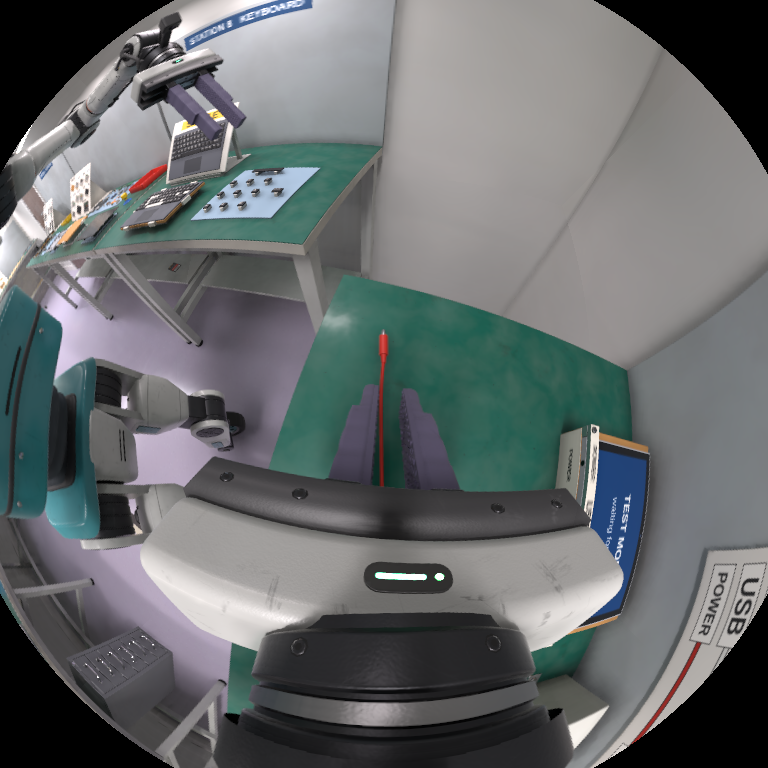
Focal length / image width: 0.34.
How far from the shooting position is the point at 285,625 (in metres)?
0.032

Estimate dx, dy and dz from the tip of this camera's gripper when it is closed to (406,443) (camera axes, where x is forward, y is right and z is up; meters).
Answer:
(-0.061, 0.009, -0.020)

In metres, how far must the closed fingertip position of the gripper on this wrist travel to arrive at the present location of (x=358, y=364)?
0.115

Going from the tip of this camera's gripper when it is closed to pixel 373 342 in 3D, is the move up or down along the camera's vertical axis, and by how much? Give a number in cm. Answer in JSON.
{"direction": "up", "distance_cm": 6.5}

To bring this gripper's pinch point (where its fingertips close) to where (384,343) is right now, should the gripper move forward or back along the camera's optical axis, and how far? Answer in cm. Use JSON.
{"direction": "forward", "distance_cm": 10.3}

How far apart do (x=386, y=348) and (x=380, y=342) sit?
1.1 centimetres

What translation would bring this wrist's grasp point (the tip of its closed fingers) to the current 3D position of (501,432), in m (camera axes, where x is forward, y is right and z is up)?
(0.085, 0.137, -0.045)

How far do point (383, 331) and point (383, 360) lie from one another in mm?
39

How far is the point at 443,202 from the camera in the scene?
0.728m

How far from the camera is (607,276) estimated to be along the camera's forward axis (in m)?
0.433

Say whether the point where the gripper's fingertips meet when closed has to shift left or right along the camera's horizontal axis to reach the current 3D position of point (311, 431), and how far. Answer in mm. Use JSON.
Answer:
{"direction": "left", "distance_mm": 84}

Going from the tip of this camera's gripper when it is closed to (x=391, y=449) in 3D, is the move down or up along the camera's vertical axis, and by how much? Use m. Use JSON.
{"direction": "down", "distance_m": 0.058}

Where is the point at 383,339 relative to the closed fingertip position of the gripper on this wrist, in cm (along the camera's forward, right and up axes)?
(10.5, -0.5, 6.7)

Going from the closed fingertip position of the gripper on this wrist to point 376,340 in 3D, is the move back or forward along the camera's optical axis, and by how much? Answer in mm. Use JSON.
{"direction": "forward", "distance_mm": 116}

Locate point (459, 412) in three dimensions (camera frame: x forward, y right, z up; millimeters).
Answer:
(299, 88, -33)

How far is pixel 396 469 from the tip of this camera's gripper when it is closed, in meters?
0.102

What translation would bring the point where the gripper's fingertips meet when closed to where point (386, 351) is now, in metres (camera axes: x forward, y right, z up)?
(0.101, -0.001, 0.052)

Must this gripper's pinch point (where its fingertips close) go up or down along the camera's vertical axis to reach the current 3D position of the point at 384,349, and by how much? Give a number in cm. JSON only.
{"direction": "up", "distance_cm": 5.4}

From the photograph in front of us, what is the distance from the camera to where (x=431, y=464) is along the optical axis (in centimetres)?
10.7
